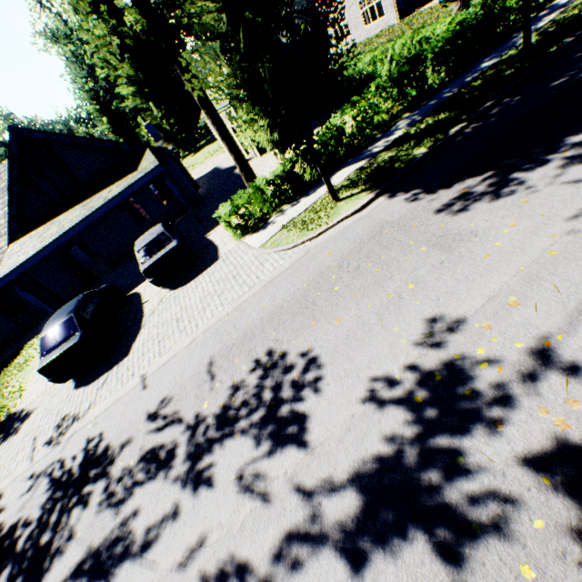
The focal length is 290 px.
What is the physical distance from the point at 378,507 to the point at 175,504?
3182mm

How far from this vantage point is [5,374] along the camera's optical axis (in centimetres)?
1390

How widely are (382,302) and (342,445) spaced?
251 cm

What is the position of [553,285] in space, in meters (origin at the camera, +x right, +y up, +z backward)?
(3.58, 0.08, -3.97)

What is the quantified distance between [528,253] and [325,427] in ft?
13.5

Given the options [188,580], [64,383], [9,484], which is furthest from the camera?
[64,383]

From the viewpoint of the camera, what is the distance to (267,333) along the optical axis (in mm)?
6281

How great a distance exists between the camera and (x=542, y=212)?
4918 millimetres

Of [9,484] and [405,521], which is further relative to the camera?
[9,484]

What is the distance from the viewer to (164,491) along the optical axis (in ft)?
15.7

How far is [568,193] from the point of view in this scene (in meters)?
4.92

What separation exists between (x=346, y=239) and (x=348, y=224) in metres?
0.70

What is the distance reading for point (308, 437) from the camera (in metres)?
4.20

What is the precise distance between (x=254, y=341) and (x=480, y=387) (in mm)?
4166

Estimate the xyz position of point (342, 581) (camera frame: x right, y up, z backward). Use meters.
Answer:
(0.52, -2.97, -2.97)

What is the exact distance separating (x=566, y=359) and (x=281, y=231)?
24.5ft

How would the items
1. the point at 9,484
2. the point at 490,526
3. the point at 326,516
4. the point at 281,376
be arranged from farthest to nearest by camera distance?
the point at 9,484 > the point at 281,376 > the point at 326,516 > the point at 490,526

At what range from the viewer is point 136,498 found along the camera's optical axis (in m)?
4.97

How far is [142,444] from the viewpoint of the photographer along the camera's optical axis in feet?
19.1

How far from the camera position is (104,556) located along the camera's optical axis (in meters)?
4.53

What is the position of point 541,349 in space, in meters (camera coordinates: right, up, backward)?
(3.03, -0.71, -3.52)

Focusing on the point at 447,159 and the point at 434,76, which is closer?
the point at 447,159

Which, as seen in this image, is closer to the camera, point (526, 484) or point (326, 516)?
point (526, 484)
